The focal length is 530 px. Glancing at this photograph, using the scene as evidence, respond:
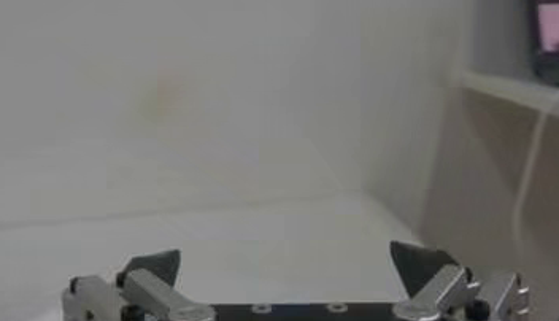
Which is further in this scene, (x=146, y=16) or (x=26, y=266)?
(x=146, y=16)

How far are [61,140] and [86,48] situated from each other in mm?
114

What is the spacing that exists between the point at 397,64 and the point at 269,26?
0.181 m

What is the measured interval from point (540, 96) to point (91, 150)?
0.508m

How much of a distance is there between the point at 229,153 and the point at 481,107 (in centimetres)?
35.4

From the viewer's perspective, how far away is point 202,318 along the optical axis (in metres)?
0.148

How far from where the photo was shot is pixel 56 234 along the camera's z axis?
0.605 metres

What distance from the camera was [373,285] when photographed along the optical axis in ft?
1.651

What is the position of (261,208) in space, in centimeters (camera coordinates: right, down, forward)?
(-2.4, 6.2, 67.9)

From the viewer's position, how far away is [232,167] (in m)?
0.675

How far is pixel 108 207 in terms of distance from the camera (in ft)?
2.133

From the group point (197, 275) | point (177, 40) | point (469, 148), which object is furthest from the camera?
point (469, 148)

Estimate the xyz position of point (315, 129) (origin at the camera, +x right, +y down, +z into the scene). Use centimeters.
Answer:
(4.6, -4.1, 68.7)

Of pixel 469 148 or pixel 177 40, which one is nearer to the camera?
pixel 177 40

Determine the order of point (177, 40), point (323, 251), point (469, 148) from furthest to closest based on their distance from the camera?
1. point (469, 148)
2. point (177, 40)
3. point (323, 251)

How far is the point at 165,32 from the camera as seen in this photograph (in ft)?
2.003

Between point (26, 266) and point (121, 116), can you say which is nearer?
point (26, 266)

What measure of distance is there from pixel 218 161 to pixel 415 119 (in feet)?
0.896

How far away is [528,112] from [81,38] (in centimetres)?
59.1

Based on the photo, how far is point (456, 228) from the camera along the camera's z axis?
2.549 feet

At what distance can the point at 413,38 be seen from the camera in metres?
0.685

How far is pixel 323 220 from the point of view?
64.6 centimetres

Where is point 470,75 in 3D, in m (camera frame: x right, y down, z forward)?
(0.251, -0.112, 0.690)
